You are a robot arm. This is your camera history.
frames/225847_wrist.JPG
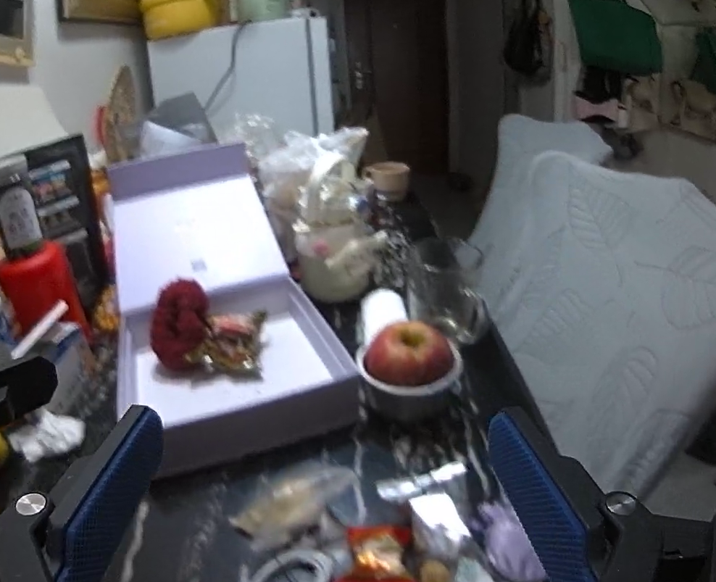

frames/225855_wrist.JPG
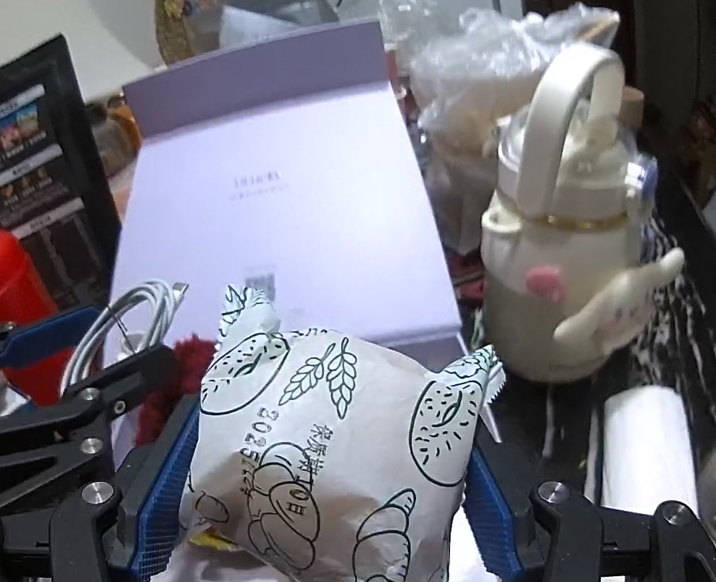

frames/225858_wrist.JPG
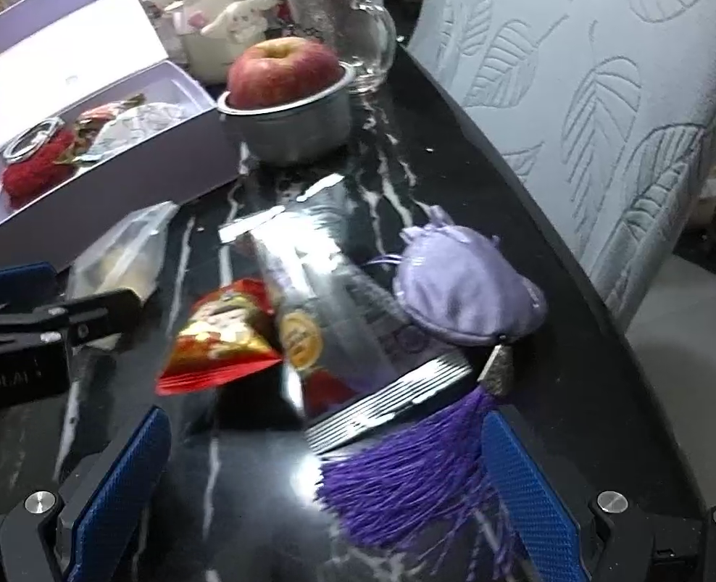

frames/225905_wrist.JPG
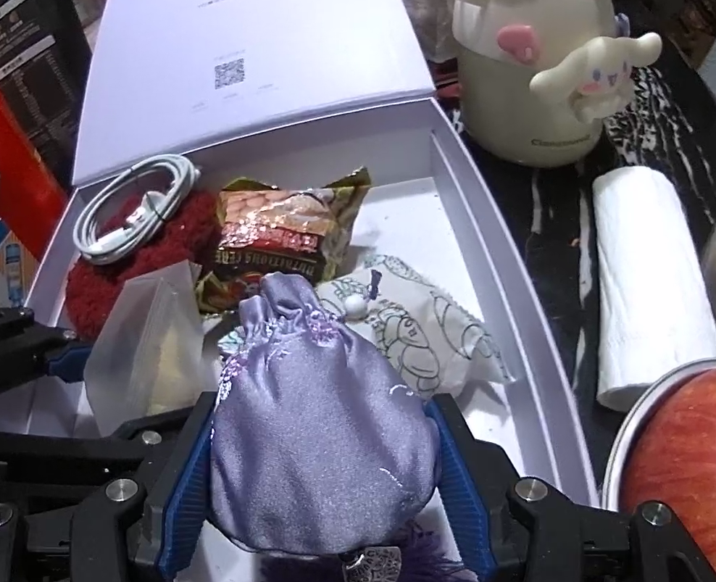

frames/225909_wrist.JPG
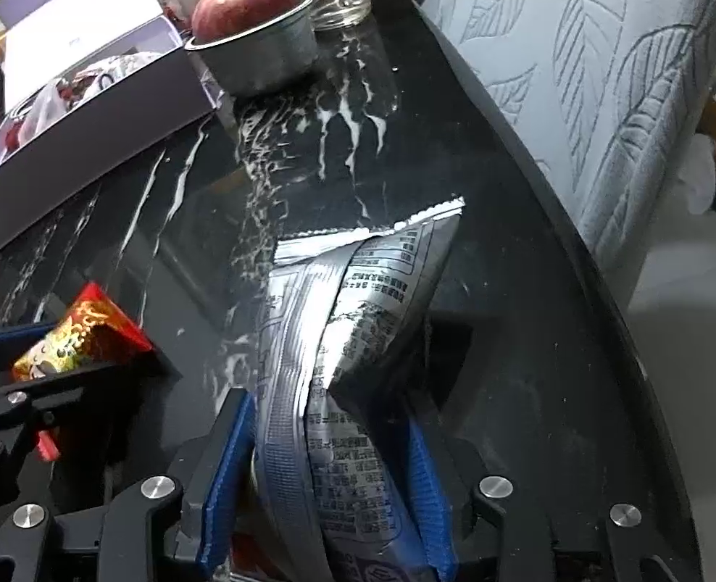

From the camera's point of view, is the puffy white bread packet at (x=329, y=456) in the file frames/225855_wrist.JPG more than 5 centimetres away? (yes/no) Yes.
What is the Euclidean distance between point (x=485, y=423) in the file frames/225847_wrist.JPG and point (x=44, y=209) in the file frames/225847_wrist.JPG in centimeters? 60.5 centimetres.
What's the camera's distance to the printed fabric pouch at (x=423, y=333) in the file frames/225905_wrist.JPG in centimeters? 14.8 centimetres.
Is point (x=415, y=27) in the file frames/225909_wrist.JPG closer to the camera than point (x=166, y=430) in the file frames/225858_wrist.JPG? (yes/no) No.
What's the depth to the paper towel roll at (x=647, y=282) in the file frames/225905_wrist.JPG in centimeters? 16.6 centimetres.
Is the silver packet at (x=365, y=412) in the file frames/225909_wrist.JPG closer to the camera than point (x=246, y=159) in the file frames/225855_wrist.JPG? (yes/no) Yes.
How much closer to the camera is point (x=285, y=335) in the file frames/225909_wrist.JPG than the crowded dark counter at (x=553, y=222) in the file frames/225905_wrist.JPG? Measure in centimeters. 12.6 centimetres.
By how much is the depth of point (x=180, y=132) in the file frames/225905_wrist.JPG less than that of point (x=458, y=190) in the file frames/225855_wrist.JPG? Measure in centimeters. 12.9 centimetres.
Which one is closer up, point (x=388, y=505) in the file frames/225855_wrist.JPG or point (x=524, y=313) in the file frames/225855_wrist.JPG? Point (x=388, y=505) in the file frames/225855_wrist.JPG.
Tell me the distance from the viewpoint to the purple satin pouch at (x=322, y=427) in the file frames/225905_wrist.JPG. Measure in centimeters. 9.5 centimetres.
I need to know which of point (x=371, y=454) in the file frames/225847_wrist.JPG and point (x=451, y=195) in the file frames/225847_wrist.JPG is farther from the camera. Point (x=451, y=195) in the file frames/225847_wrist.JPG.
